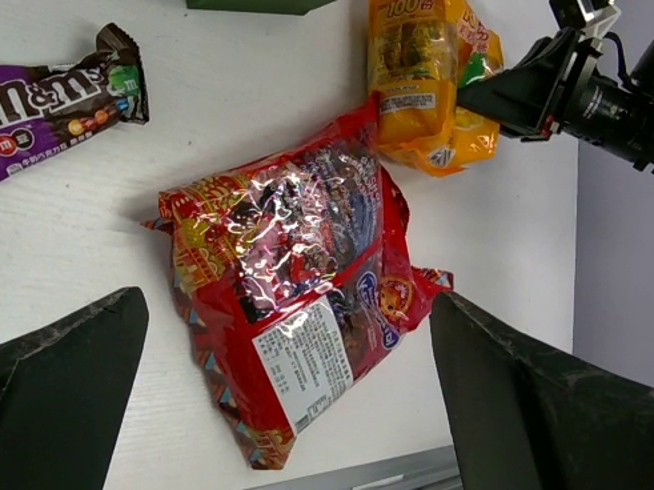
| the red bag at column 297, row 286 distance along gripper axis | 4.6 in |
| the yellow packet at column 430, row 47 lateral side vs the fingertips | right |
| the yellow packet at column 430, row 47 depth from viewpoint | 17.0 in |
